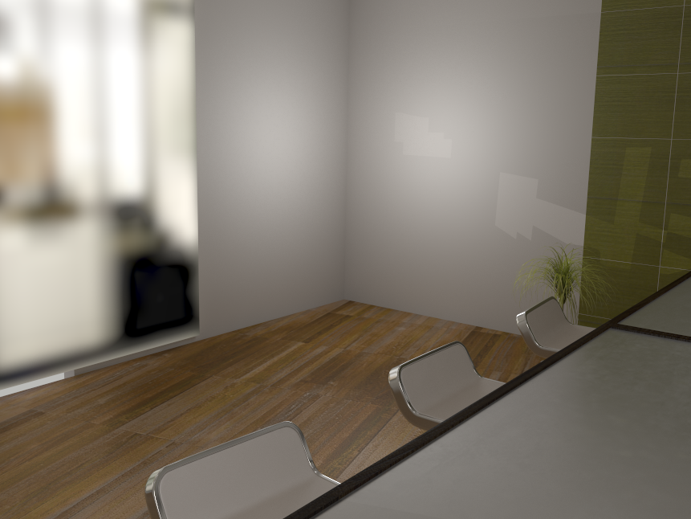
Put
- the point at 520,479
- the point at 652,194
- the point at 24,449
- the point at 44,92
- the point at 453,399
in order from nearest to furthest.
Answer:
1. the point at 520,479
2. the point at 453,399
3. the point at 24,449
4. the point at 44,92
5. the point at 652,194

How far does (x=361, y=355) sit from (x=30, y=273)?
2.15m

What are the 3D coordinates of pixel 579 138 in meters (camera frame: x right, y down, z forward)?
(1.64, -0.84, 4.96)

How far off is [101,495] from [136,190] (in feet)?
6.98

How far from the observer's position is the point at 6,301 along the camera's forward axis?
13.0 feet

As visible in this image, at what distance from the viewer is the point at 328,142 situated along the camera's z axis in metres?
6.01

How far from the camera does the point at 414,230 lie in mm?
5902

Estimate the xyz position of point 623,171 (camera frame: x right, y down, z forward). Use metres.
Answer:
(1.88, -0.60, 4.81)

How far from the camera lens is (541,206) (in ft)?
17.0

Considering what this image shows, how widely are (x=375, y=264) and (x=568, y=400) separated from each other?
16.8 ft

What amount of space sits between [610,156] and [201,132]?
2.81m

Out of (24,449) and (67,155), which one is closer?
(24,449)

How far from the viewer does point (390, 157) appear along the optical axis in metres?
5.95

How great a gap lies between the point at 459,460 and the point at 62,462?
9.42 feet

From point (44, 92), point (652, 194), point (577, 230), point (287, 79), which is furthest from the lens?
point (287, 79)

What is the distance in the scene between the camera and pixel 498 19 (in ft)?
17.1

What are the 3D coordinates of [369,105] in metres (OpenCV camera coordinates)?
(0.20, -1.30, 6.01)

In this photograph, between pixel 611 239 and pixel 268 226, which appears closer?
pixel 611 239

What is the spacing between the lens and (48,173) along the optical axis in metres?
4.05

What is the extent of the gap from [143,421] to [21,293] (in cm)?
105

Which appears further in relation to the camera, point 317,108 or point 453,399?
point 317,108

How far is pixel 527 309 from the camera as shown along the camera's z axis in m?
2.73

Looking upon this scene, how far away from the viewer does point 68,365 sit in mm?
4312
